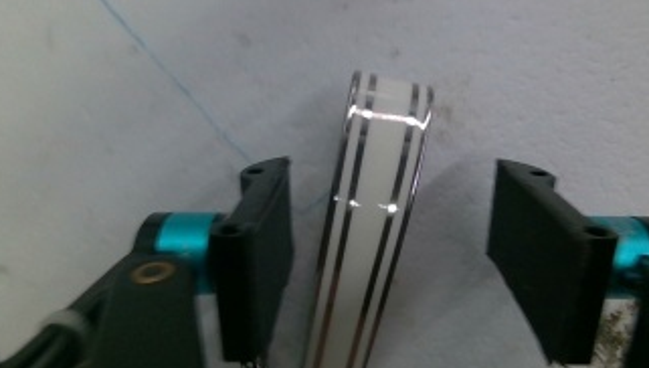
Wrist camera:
Need depth of the striped white-and-silver clip located at [373, 233] from the camera.
Answer:
The distance from the camera to the striped white-and-silver clip located at [373, 233] comes out to 8.9 cm.
Is pixel [300, 154] further away from the camera than pixel [253, 257]? Return a boolean.
Answer:
true
What depth does the camera see pixel [261, 9] at?
Answer:
The distance from the camera to pixel [261, 9] comes out to 11.1 cm.
Q: distance between the striped white-and-silver clip located at [373, 233] and pixel [518, 360]?
Answer:
Straight-line distance, the striped white-and-silver clip located at [373, 233] to pixel [518, 360]: 5.5 cm.
Find the distance between pixel [399, 49] and the camera.
Answer:
The distance from the camera to pixel [399, 49] is 11.0 cm.
Depth estimate for pixel [326, 43], please.
Answer:
The distance from the camera to pixel [326, 43] is 11.1 cm.
